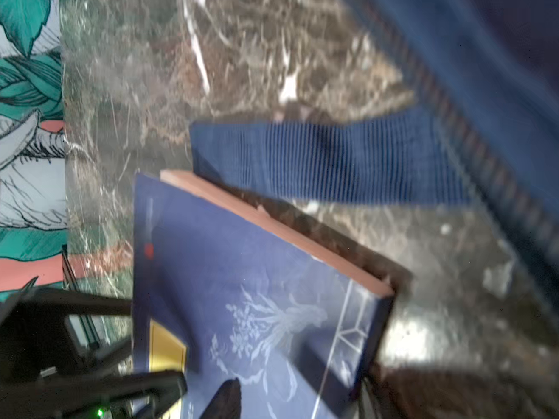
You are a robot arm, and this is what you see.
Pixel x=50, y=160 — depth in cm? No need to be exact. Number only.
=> 47
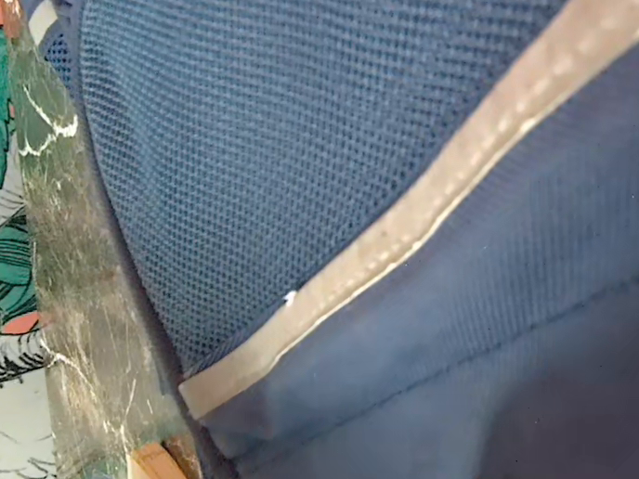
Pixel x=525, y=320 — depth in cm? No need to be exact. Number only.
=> 8
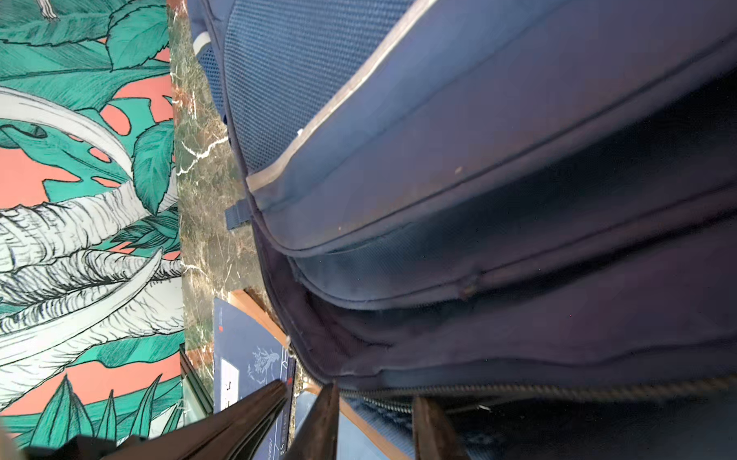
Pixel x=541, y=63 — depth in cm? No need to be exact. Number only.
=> 7
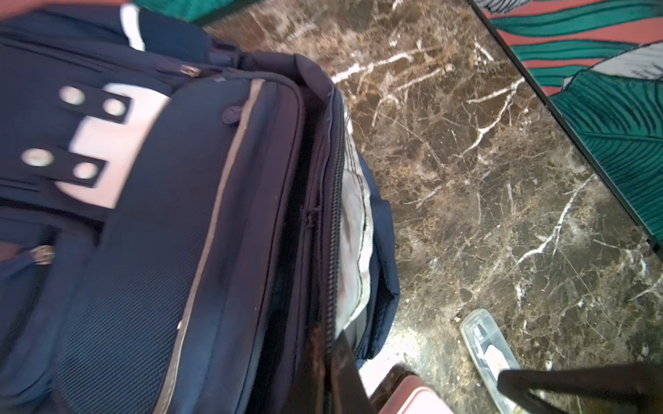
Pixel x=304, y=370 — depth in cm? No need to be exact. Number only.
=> 7
